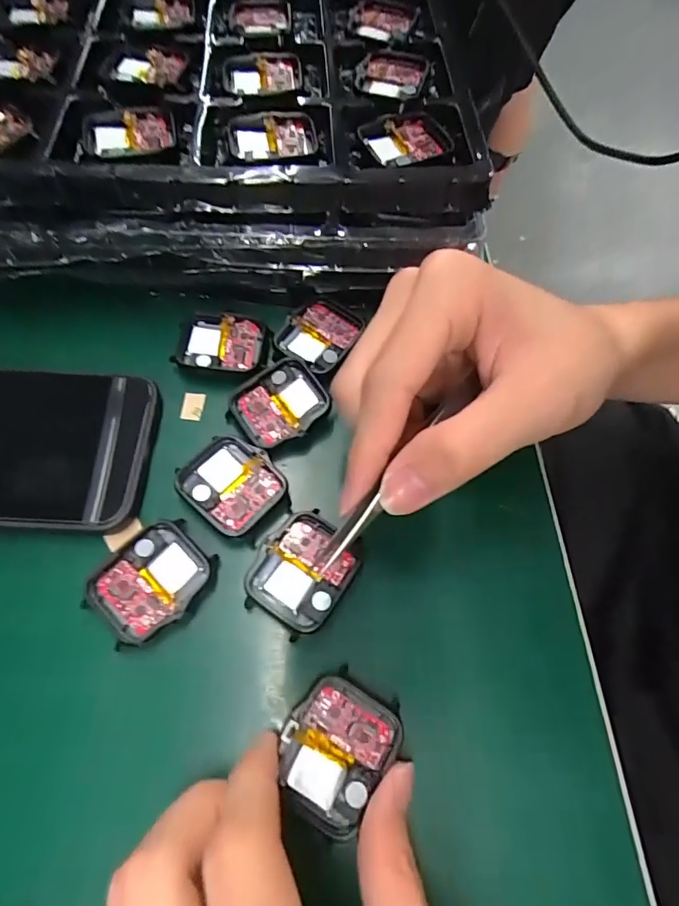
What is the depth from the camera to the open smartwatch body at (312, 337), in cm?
25.1
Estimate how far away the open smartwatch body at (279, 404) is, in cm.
22.7
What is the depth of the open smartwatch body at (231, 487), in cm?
21.1
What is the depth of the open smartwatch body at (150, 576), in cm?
19.1
